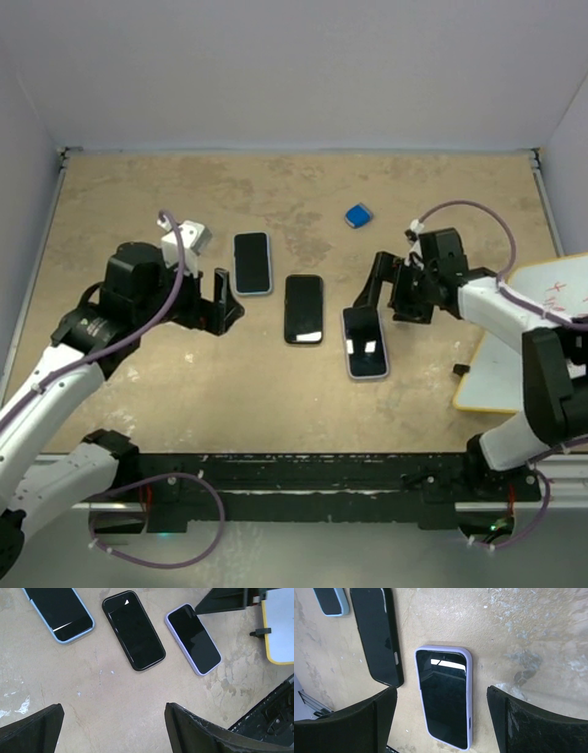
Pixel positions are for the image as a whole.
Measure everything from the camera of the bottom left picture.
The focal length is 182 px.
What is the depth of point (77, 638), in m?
0.314
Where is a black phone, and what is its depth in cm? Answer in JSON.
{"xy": [133, 624], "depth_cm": 34.6}
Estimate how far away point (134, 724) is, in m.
0.335
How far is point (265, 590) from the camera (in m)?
0.266
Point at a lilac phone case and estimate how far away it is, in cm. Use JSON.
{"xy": [193, 639], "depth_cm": 38.2}
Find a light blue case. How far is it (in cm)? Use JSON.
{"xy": [54, 605], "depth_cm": 30.5}
